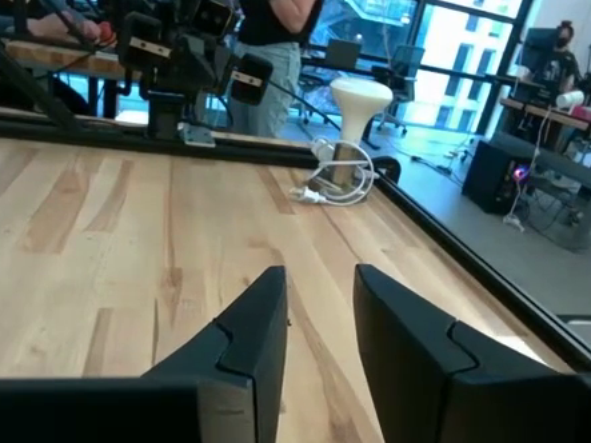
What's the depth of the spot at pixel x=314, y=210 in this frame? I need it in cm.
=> roughly 61.9 cm
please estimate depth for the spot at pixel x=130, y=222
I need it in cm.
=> roughly 48.2 cm
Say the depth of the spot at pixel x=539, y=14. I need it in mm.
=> roughly 4067 mm
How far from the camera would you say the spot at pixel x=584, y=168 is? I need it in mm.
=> roughly 3110 mm
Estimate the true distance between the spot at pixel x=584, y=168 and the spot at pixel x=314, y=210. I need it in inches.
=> roughly 127.6 in
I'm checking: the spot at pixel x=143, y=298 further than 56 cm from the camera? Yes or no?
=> no
